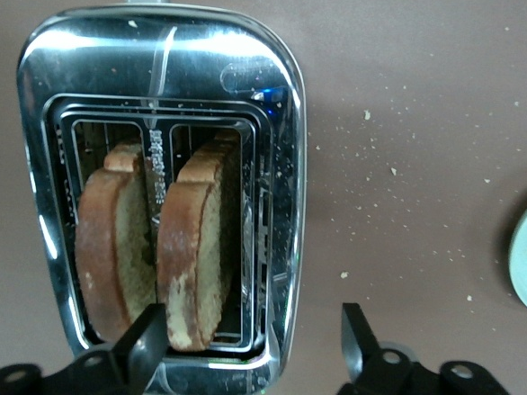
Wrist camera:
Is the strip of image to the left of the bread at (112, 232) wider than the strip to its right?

no

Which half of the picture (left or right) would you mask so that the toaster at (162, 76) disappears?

left

